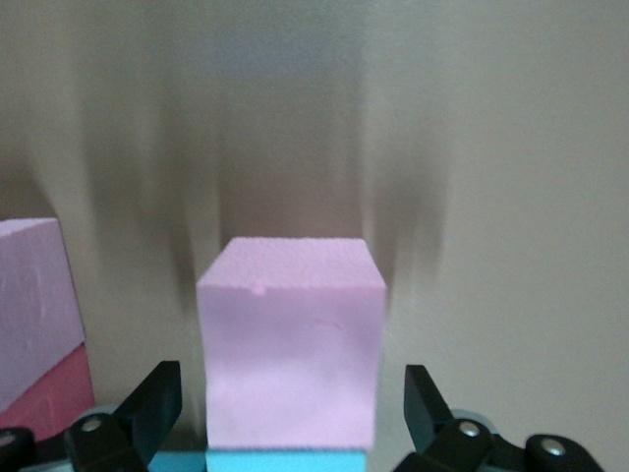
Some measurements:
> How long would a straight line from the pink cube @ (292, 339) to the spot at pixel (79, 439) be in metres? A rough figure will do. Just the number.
0.06
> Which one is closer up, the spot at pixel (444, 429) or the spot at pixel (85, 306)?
spot at pixel (444, 429)
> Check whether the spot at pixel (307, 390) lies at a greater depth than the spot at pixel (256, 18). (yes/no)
No.
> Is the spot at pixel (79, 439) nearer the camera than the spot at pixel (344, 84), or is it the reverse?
spot at pixel (79, 439)
